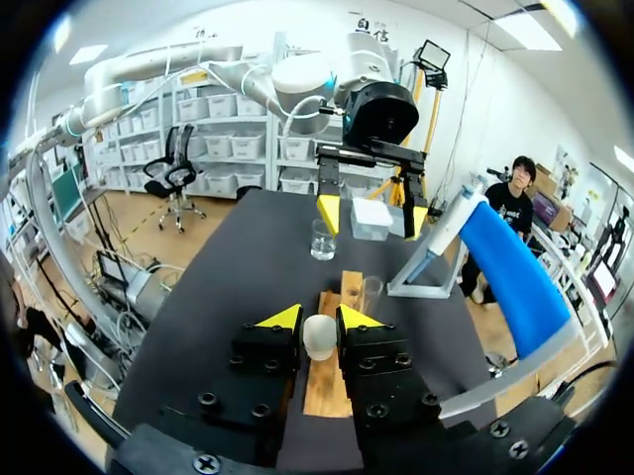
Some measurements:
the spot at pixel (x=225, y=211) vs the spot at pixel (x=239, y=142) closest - the spot at pixel (x=239, y=142)
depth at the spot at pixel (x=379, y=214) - 59 cm
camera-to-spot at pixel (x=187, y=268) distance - 42 cm
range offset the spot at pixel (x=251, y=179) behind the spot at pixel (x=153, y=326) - 172 cm
